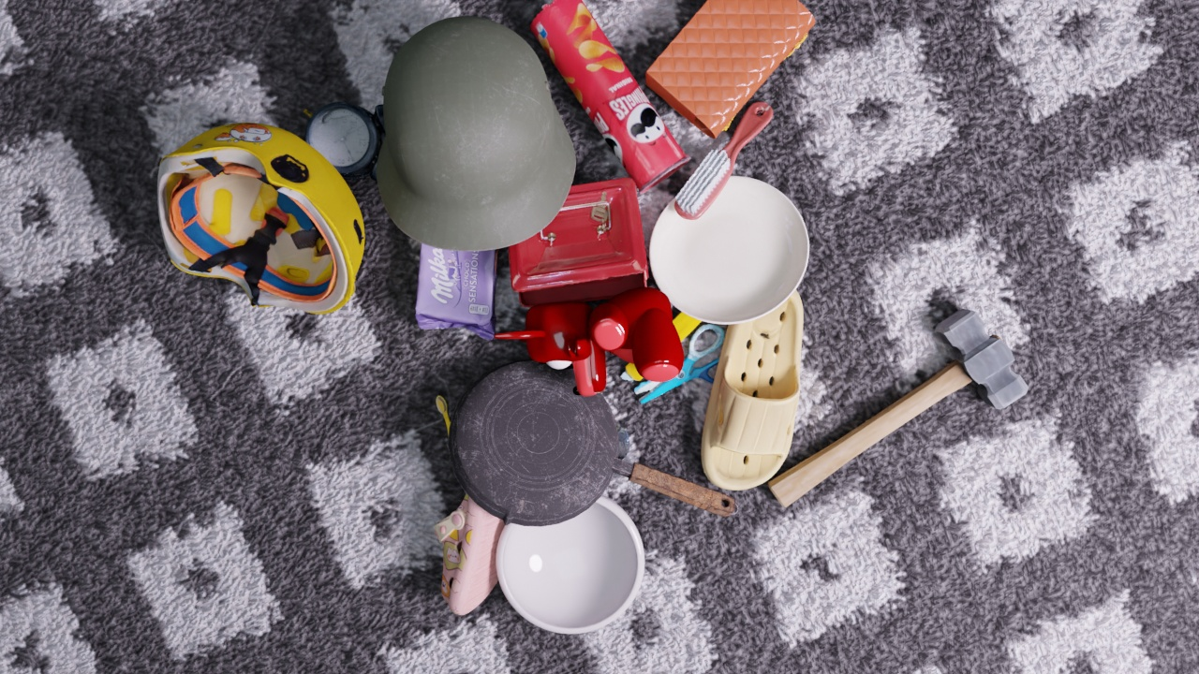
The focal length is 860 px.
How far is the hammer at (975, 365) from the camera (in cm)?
103.5
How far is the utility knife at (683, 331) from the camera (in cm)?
104.4
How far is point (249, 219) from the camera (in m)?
0.898
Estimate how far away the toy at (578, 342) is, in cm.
96.7
